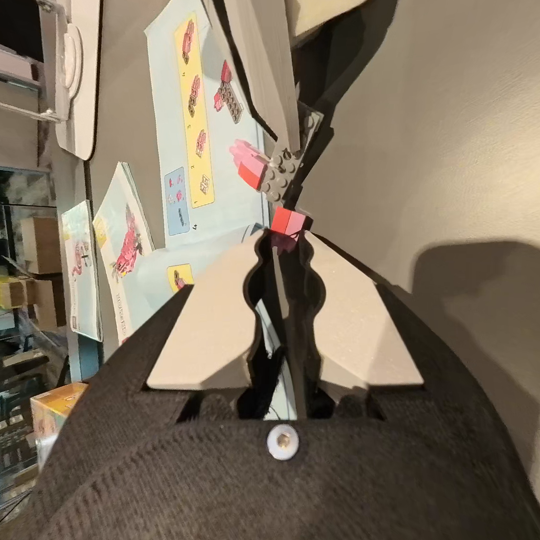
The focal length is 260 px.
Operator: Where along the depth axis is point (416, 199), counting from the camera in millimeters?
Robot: 112 millimeters
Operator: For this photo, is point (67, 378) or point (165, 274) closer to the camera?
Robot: point (165, 274)
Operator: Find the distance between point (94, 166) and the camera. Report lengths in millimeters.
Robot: 353 millimeters
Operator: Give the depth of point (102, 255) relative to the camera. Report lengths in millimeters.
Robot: 358 millimeters
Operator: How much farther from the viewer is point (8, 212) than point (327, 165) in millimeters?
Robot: 5086 millimeters
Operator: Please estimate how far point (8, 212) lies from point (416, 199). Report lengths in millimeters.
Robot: 7148 millimeters
